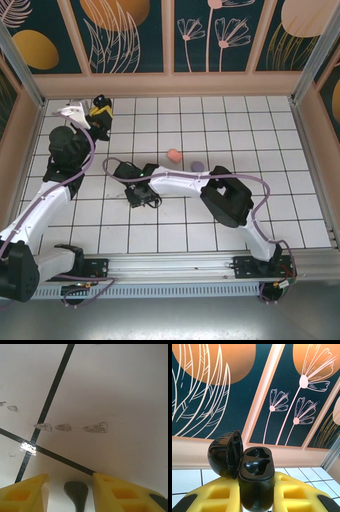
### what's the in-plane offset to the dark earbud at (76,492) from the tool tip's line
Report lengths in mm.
Right by 4 mm, down by 7 mm

